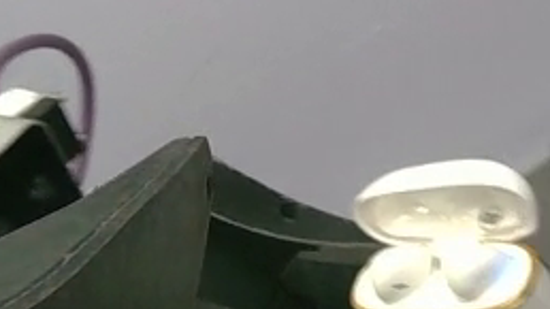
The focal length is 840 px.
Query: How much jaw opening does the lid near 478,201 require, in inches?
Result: Around 0.8 inches.
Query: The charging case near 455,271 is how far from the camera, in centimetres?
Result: Around 19.8 centimetres.
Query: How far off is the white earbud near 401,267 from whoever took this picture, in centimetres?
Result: Around 21.1 centimetres.
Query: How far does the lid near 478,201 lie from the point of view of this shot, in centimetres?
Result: Around 20.4 centimetres.
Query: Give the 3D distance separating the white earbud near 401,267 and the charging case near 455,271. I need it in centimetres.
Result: Around 1.8 centimetres.
